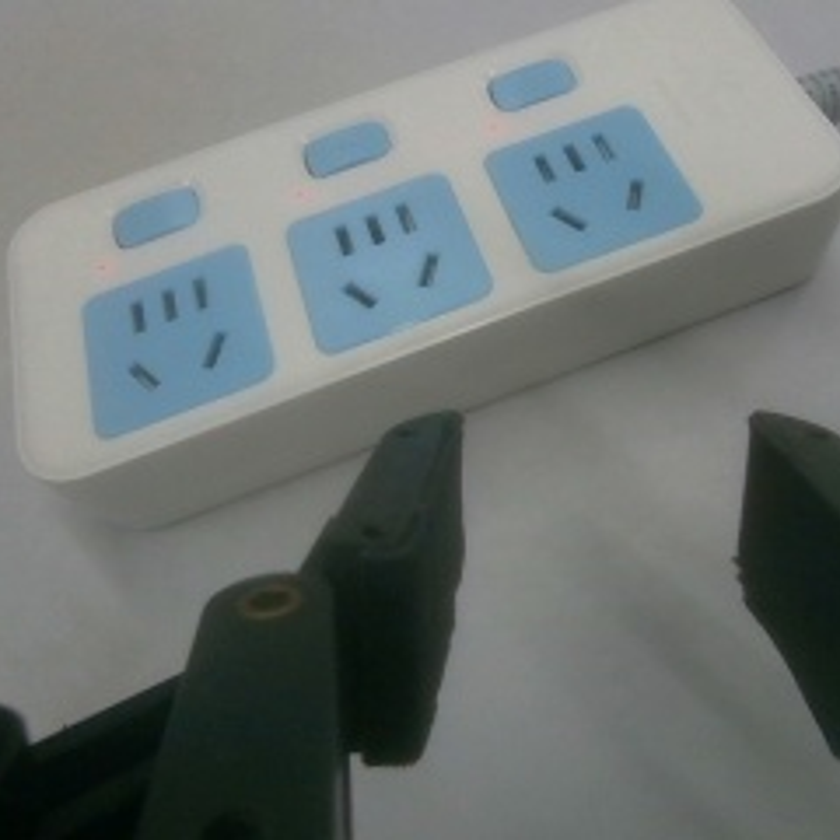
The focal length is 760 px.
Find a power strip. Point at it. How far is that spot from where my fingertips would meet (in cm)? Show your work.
Where the fingertips would meet: at (597, 464), depth ≈ 11.2 cm
Power strip: at (407, 253), depth ≈ 14.5 cm
Forward = object depth - fingertip depth = 14.5 - 11.2 = 3.3 cm
Right of the fingertips ≈ -3.4 cm
Down from the fingertips ≈ -3.8 cm
Distance = sqrt(forward^2 + right^2 + down^2) = sqrt(3.3^2 + (-3.4)^2 + (-3.8)^2) = 6.1 cm
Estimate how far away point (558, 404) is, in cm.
16.1
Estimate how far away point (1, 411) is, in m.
0.174
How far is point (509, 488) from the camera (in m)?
0.154
